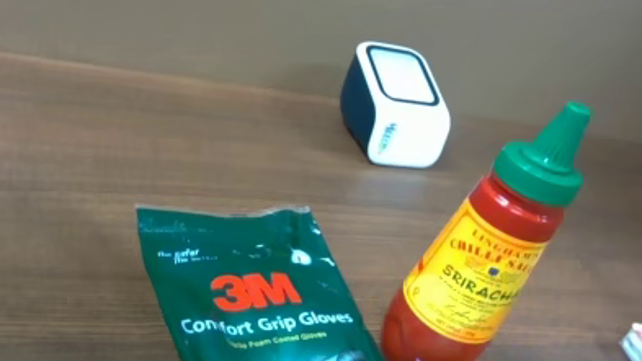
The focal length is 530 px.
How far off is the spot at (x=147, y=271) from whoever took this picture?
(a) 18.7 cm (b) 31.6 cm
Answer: b
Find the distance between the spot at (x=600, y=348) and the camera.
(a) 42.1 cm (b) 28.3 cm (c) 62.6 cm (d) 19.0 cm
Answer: a
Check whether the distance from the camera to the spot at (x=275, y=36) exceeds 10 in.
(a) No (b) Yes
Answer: b
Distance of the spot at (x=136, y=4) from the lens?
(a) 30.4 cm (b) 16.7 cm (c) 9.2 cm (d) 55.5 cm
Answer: d
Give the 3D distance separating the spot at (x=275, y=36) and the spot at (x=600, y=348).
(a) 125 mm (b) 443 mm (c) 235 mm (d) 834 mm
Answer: b
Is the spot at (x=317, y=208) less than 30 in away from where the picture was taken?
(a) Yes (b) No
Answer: a
